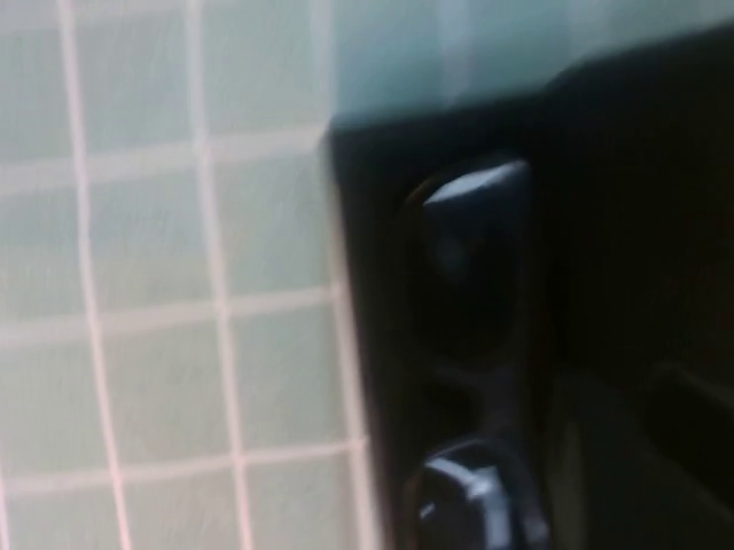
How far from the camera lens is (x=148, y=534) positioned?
0.24 m

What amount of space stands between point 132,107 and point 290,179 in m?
0.06

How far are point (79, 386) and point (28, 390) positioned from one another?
1.7 cm

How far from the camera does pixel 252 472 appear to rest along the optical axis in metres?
0.24

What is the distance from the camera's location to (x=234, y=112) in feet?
0.77

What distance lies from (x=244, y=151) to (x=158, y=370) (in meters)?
0.08

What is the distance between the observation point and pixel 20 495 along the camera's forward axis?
0.785 ft

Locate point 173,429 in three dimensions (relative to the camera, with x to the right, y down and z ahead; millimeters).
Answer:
(-65, 48, 239)

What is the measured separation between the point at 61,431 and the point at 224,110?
0.12 metres

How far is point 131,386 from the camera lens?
23.8 centimetres

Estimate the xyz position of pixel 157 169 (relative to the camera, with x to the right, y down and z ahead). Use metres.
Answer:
(-0.070, -0.041, 0.236)

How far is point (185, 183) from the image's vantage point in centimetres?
23.7

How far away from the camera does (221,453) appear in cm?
23.9

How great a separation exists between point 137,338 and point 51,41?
0.10m

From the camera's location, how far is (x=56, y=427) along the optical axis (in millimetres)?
238

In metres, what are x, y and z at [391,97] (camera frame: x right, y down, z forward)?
(0.009, -0.064, 0.233)

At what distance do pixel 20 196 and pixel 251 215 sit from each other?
0.256ft

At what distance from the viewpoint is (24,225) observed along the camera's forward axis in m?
0.24
